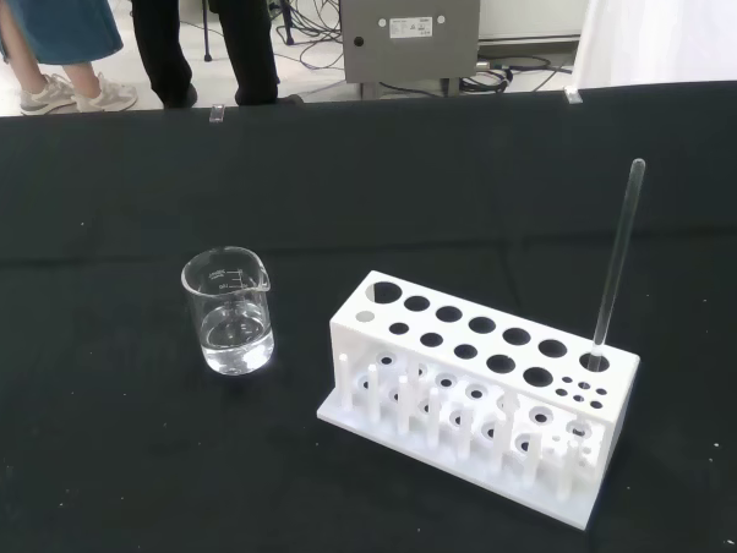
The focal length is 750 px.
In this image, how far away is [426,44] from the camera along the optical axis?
2.53m

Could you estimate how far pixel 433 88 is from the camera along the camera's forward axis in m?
2.77

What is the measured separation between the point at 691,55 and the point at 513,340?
103.2 cm

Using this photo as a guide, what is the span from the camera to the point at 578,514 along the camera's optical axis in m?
0.55

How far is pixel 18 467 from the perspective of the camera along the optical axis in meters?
0.61

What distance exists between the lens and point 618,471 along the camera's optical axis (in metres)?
0.58

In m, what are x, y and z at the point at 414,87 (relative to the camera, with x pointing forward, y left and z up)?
(2.771, -0.170, 0.702)

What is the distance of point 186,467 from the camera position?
1.981 feet

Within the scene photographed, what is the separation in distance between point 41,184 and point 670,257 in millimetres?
740

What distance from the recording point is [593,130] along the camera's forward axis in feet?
3.25

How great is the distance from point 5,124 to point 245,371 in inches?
24.65

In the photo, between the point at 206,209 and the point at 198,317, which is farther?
the point at 206,209

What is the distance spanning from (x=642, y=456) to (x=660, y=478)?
2.2 cm

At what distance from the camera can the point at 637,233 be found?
817 mm

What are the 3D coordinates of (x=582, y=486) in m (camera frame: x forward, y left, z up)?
(0.561, -0.160, -0.157)

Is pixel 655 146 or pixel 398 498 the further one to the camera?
pixel 655 146
